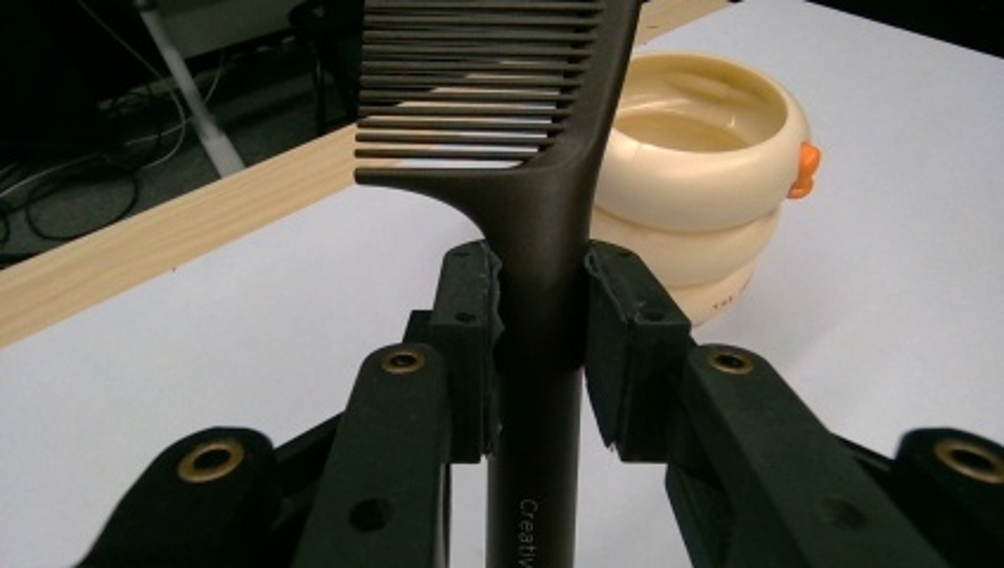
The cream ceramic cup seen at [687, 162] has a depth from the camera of 7.2 inches.
